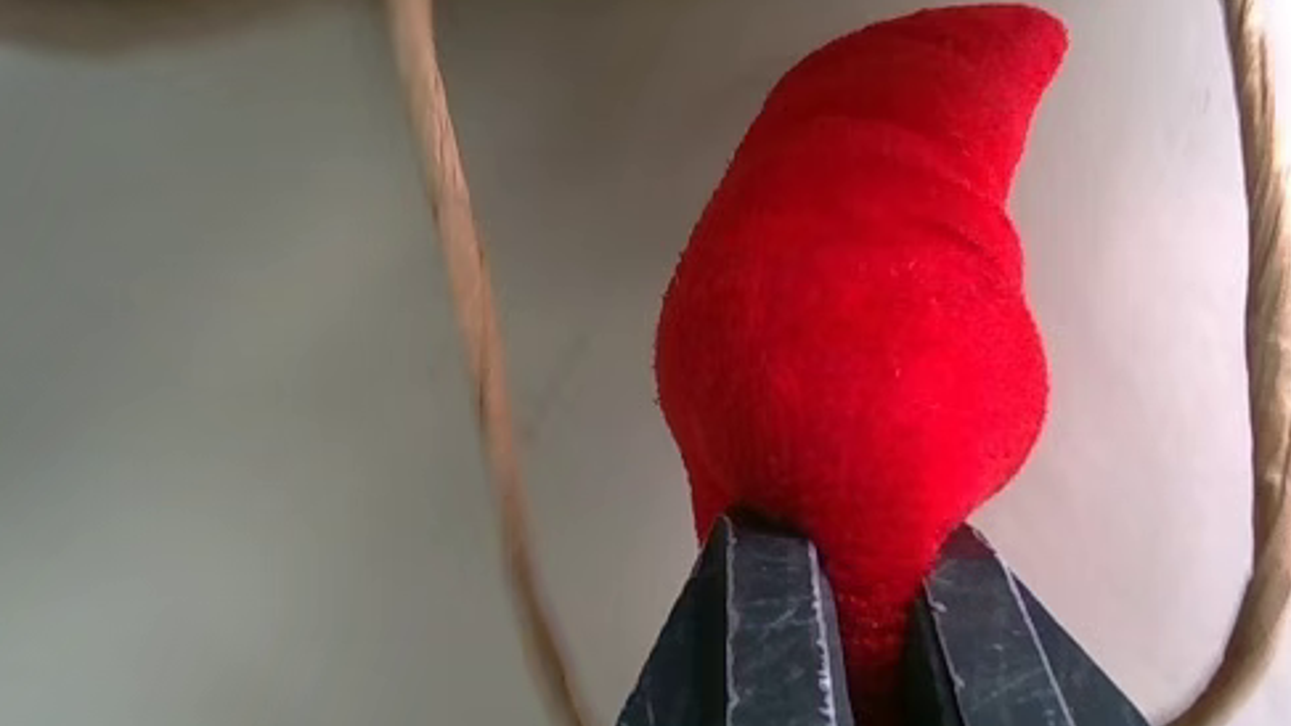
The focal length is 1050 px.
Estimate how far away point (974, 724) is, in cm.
6.5
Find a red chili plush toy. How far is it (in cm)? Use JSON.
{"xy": [860, 306], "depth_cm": 8.3}
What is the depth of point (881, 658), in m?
0.075
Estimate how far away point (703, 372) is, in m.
0.087
